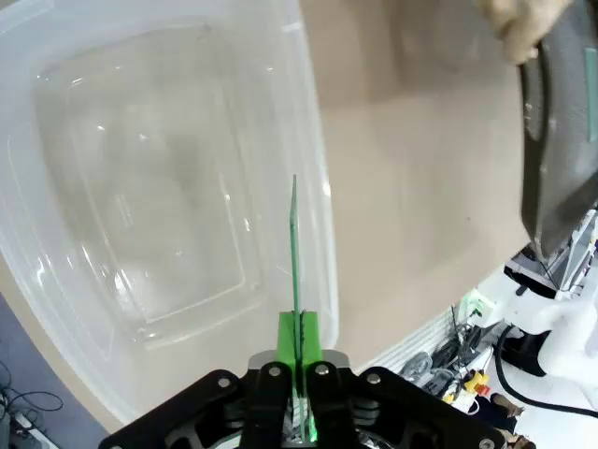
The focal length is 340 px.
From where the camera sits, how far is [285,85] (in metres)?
0.20

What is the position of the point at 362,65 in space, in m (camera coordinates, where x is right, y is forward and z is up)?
(0.065, 0.324, 0.172)

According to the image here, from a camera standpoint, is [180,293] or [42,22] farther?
[180,293]

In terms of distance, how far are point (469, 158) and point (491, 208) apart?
0.482 ft

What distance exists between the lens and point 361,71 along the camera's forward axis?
1.069ft

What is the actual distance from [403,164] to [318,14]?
8.15 inches

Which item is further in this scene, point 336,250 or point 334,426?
point 336,250

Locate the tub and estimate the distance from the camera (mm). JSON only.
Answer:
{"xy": [113, 168], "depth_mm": 244}

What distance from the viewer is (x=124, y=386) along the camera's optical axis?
0.31 m

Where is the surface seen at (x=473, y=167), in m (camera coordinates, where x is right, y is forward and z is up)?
(0.276, 0.484, 0.096)

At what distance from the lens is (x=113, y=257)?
0.27 metres

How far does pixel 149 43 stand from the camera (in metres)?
0.22

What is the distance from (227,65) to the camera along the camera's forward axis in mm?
260

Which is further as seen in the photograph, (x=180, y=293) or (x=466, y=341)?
(x=466, y=341)

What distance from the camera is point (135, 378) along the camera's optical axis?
317 millimetres

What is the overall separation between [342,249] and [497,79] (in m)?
0.39

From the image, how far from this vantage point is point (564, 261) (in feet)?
4.97

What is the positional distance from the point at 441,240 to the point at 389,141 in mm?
212

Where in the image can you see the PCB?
(295, 277)
